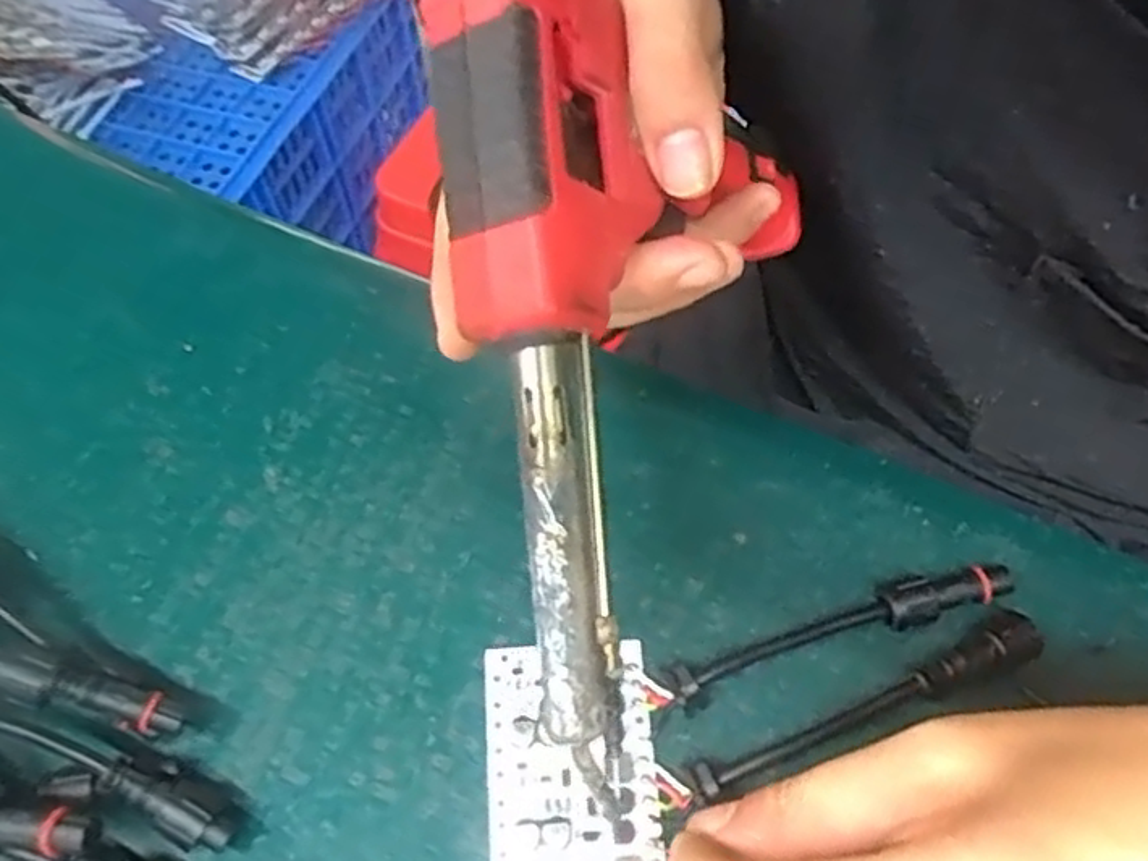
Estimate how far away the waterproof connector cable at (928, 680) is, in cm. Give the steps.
Edge pixels: (691, 797), (1035, 625)
Actual size ≈ 9.6 cm
Size in pixels = √((1035 − 691)² + (797 − 625)²) = 385 px
Focal length ≈ 930 px
Depth = focal length × actual size / size in pixels = 930 × 9.6 / 385 = 23.2 cm
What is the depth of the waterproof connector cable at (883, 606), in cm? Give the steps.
Edge pixels: (644, 694), (1009, 568)
Actual size ≈ 10.1 cm
Size in pixels = √((1009 − 644)² + (694 − 568)²) = 386 px
Depth = focal length × actual size / size in pixels = 930 × 10.1 / 386 = 24.3 cm
